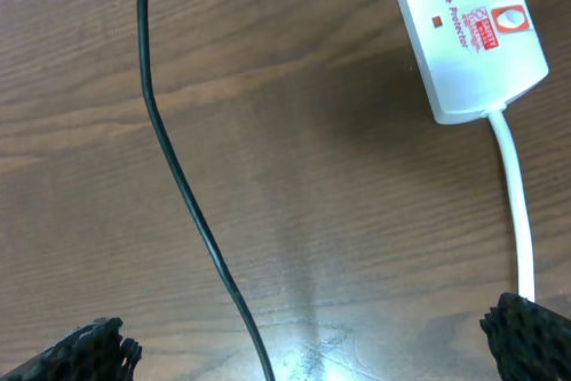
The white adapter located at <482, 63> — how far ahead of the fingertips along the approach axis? about 15.9 centimeters
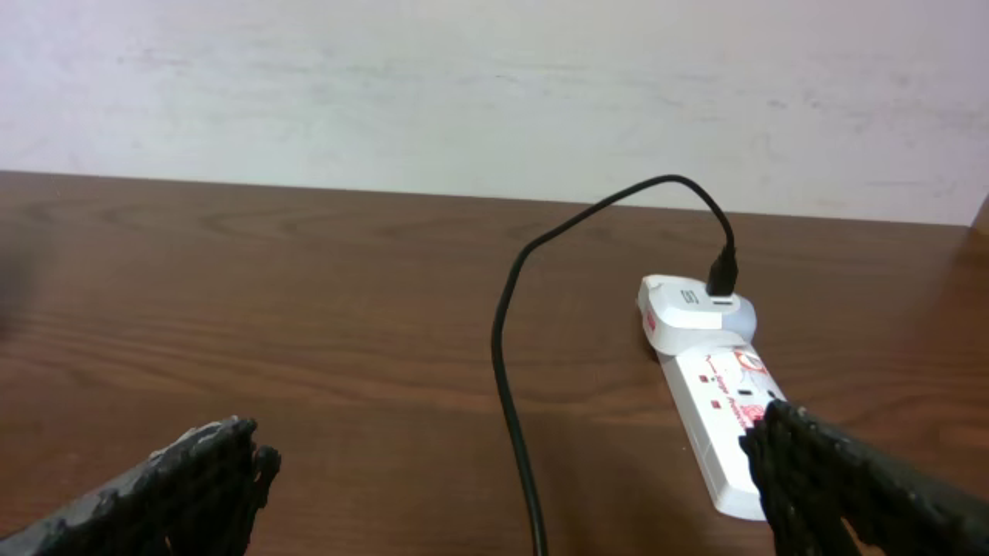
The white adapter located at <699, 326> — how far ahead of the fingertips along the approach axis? about 23.2 centimeters
